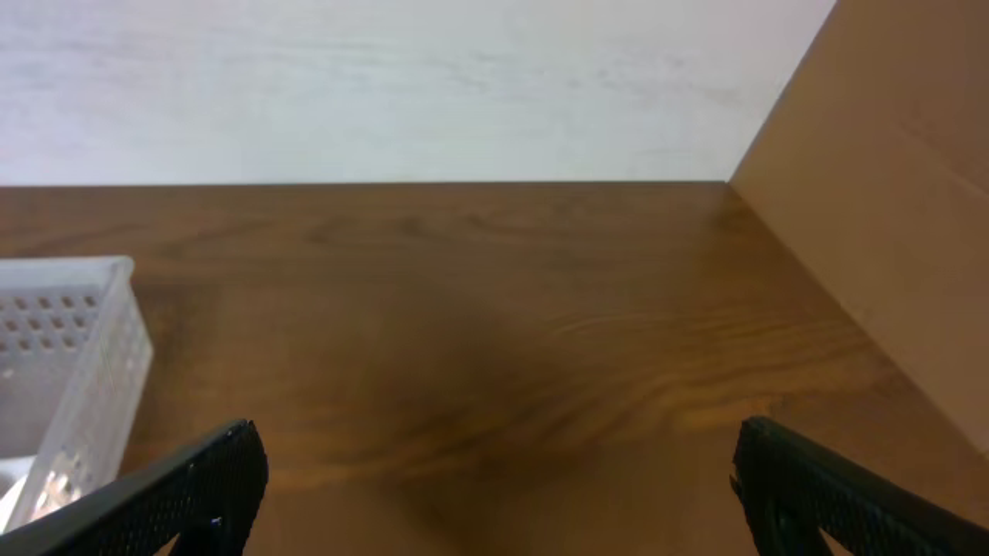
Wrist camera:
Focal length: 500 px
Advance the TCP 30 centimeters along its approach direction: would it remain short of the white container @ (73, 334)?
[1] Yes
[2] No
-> 2
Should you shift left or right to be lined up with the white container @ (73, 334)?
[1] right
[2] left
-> 2
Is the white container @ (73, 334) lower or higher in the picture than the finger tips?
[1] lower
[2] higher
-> 2
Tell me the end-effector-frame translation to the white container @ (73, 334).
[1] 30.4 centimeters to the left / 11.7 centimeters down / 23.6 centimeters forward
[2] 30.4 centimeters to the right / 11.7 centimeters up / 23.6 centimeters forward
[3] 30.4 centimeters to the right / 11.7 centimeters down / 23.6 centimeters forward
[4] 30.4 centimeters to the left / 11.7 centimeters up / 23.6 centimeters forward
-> 1
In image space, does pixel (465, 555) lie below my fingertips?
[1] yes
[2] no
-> 1
